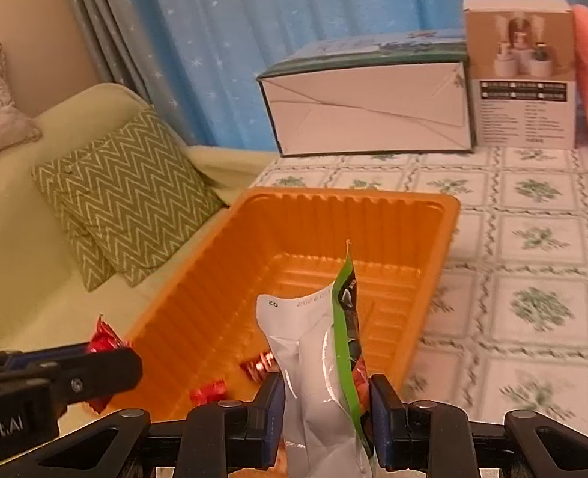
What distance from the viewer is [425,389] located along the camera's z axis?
29.4 cm

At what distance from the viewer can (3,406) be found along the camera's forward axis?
97mm

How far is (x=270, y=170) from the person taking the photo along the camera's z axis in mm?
624

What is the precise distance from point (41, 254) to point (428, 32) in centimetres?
109.0

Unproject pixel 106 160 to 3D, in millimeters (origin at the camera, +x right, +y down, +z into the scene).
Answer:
(-494, -211, 1104)

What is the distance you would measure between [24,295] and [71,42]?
2.866 feet

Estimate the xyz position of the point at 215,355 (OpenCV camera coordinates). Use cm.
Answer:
(-6.8, 9.9, 37.5)

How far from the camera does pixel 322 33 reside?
92.5 centimetres

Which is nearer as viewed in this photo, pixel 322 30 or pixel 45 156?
pixel 322 30

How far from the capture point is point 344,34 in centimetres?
88.0

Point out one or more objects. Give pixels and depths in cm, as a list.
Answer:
- white-and-green snack pouch [321, 373]: 12.9 cm

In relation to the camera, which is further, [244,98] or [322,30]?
[244,98]

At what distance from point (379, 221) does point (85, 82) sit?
1.414 metres

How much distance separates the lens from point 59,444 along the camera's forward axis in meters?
0.073

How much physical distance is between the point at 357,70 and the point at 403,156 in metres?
0.125

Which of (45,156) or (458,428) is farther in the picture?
(45,156)

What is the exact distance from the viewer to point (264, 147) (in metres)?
1.296

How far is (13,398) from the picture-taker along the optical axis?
0.335 ft
